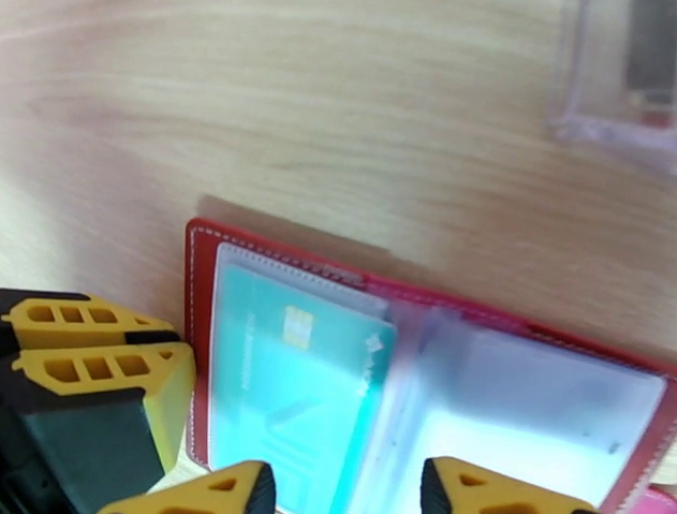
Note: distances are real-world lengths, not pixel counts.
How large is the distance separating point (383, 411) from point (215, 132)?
94mm

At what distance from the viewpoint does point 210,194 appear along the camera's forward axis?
5.33 inches

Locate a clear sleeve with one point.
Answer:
(531, 400)

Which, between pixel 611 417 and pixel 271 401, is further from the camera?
pixel 271 401

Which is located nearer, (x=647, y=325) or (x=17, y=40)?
(x=647, y=325)

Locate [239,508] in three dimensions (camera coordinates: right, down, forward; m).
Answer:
(-0.017, 0.044, 0.068)

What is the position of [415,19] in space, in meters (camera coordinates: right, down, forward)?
(0.019, -0.059, 0.100)

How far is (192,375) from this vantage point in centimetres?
14.3

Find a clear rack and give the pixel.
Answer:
[639, 56]

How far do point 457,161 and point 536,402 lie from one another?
64mm

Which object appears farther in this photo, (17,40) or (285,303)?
(17,40)

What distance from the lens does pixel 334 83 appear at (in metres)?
0.112

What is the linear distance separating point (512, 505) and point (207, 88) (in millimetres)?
134

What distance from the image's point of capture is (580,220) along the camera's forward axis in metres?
0.096

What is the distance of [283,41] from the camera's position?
114 mm

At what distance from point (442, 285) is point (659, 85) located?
0.252 feet

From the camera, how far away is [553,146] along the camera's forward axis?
0.311 ft

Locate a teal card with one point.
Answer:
(295, 391)

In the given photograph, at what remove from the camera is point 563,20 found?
85 mm

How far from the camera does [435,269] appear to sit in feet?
0.372
